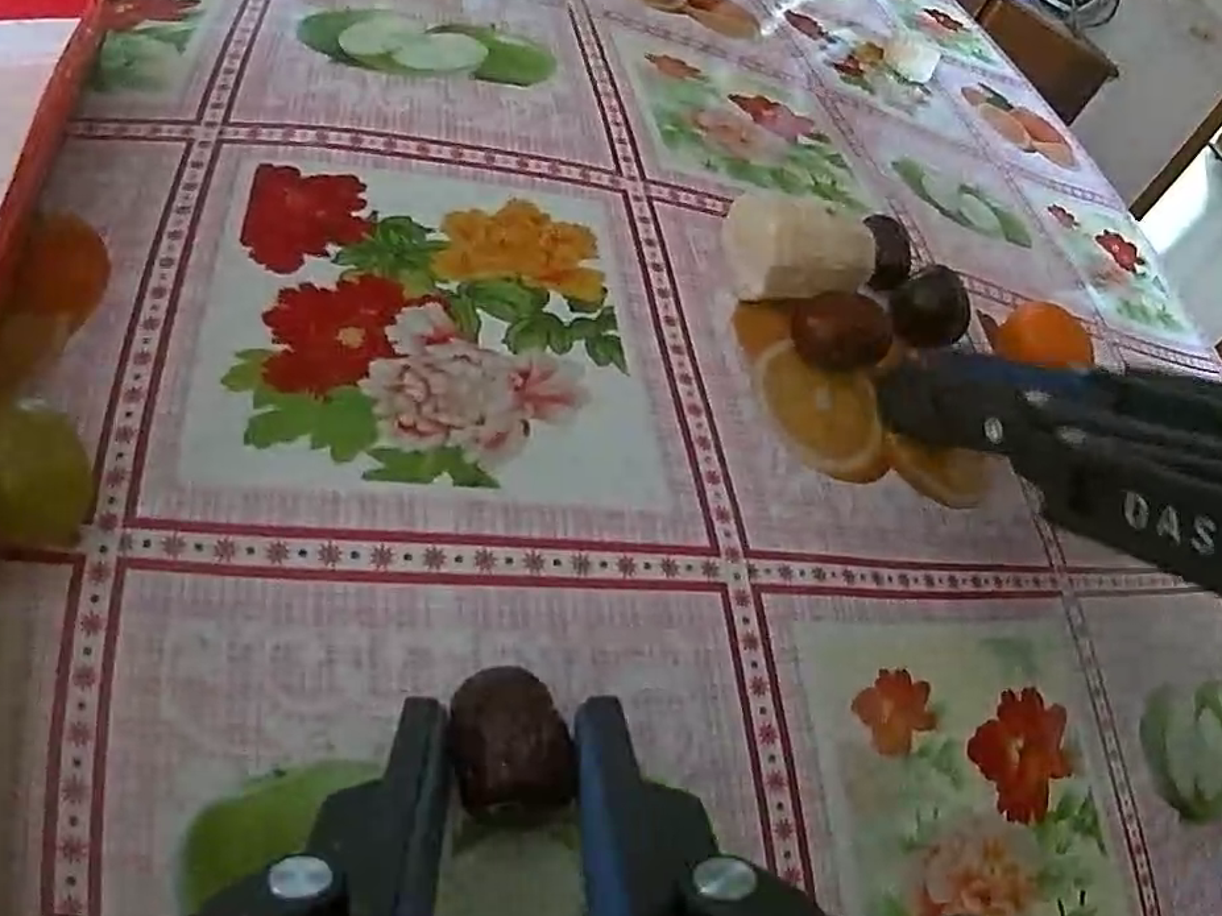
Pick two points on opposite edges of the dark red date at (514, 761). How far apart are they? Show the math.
Real size ≈ 2.4 cm
Edge pixels: (492, 666), (528, 819)
Apparent size = √((528 - 492)² + (819 - 666)²) = 157 px
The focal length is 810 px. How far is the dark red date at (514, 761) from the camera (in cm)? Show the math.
Depth = focal length · real size / apparent size = 810 · 2.4 / 157 = 12.4 cm
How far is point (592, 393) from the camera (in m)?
0.176
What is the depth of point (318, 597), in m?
0.135
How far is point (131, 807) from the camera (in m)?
0.109
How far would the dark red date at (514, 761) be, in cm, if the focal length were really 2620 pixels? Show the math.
Depth = focal length · real size / apparent size = 2620 · 2.4 / 157 = 40.1 cm
